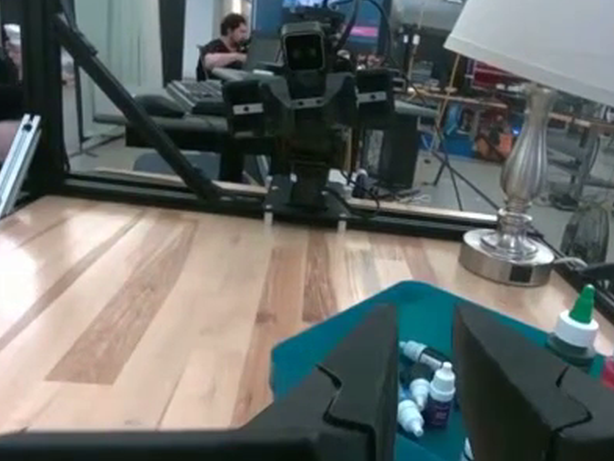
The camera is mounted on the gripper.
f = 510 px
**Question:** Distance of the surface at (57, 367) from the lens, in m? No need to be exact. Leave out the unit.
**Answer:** 0.40

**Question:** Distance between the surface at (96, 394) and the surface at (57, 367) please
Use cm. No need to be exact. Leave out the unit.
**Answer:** 5

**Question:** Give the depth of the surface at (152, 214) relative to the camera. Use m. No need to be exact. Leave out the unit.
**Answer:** 0.74

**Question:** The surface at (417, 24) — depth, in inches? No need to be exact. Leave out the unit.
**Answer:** 168

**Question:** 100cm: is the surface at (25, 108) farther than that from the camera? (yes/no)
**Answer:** No.

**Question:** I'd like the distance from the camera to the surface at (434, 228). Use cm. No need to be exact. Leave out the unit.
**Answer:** 77

